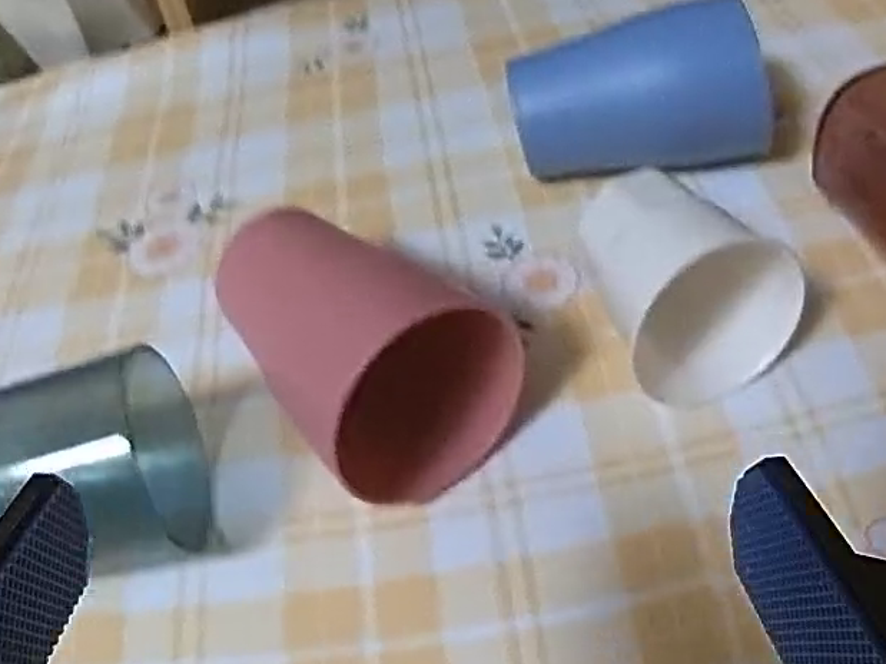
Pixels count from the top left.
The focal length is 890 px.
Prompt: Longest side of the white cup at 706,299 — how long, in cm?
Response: approximately 8 cm

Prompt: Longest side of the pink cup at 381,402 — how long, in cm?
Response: approximately 11 cm

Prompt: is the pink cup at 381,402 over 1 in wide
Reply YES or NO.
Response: YES

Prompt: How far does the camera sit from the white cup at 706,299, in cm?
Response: approximately 29 cm

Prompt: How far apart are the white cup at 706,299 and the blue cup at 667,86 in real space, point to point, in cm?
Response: approximately 10 cm

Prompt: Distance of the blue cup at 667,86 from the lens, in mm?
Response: approximately 340 mm

